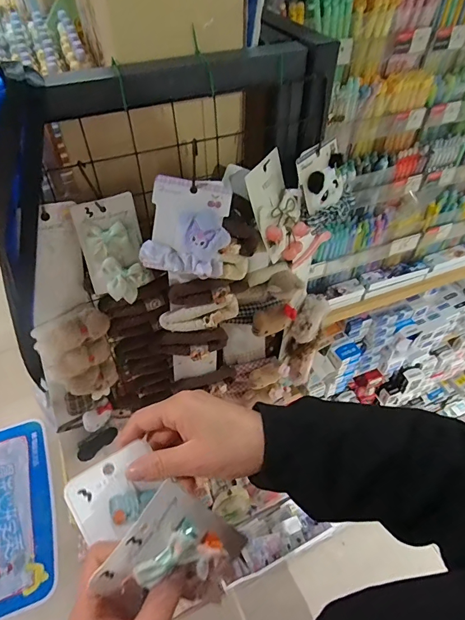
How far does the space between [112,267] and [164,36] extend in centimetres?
22.7

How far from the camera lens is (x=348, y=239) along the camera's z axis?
705mm

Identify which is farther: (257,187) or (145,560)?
(257,187)

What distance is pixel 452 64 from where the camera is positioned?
0.69m

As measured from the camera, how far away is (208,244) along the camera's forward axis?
16.25 inches

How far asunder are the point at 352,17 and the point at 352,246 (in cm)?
34.0

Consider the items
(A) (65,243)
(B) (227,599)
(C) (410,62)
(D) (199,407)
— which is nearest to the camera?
(D) (199,407)

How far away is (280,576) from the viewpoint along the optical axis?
1237 mm

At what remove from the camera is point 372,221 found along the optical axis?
2.326ft

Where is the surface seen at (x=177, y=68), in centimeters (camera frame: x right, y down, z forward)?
(-4.9, -21.7, 36.4)

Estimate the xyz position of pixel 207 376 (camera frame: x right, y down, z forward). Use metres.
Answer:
(-0.038, 0.098, 0.601)

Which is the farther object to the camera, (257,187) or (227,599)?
(227,599)

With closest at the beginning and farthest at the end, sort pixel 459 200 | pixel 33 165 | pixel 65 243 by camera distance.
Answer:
1. pixel 33 165
2. pixel 65 243
3. pixel 459 200

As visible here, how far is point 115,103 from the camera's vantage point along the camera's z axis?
360 mm

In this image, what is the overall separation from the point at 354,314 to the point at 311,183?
1.411 feet

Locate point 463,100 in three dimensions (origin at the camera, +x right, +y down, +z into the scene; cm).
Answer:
(40.7, -37.0, 71.6)

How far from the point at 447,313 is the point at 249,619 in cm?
102.7

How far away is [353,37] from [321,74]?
24.7 cm

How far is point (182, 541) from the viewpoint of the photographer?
266 millimetres

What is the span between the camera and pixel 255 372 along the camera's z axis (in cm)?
65.4

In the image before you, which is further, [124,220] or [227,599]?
[227,599]

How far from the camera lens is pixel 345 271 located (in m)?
0.77

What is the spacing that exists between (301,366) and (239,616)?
36.10 inches
